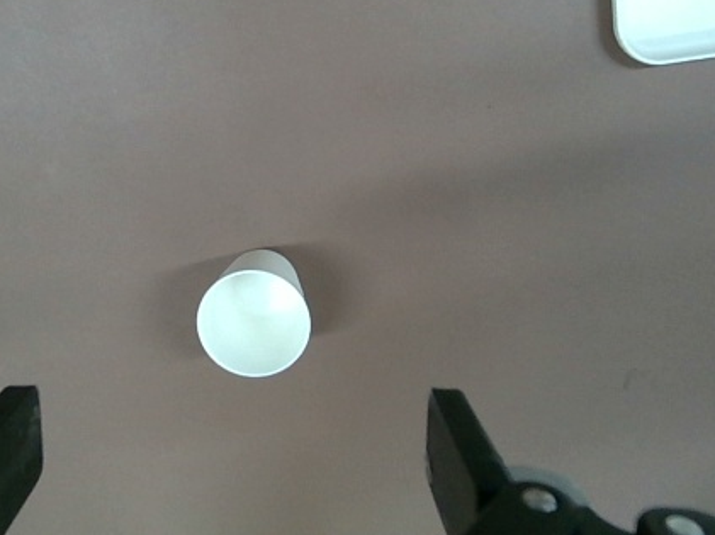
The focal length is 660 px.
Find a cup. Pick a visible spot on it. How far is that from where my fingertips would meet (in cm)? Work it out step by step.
Where the fingertips would meet: pixel (234, 424), depth ≈ 16.4 cm
Cup: pixel (253, 313), depth ≈ 45.0 cm
Forward = object depth - fingertip depth = 45.0 - 16.4 = 28.6 cm
Right of the fingertips ≈ -0.4 cm
Down from the fingertips ≈ 3.2 cm
Distance = √(forward² + right² + down²) = √(28.6² + (-0.4)² + 3.2²) = 28.8 cm
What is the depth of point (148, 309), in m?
0.532
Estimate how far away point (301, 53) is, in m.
0.494
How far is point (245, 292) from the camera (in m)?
0.450
